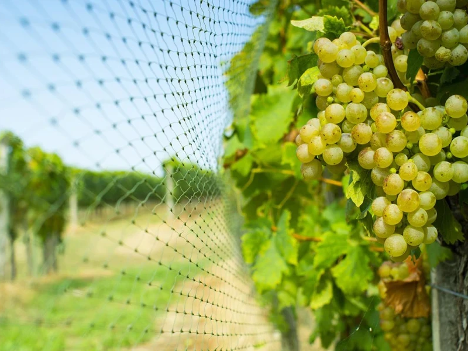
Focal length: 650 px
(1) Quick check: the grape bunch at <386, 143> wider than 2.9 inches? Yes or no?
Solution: Yes.
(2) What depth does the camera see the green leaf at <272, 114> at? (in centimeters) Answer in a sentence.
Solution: In camera coordinates, the green leaf at <272, 114> has a depth of 79.7 centimeters.
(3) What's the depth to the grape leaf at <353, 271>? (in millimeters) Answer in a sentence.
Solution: The camera is separated from the grape leaf at <353, 271> by 719 millimeters.
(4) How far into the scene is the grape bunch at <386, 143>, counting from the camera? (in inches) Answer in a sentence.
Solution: The depth of the grape bunch at <386, 143> is 18.6 inches.
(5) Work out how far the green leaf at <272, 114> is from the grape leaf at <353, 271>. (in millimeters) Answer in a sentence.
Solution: Between the green leaf at <272, 114> and the grape leaf at <353, 271>, the distance is 216 millimeters.
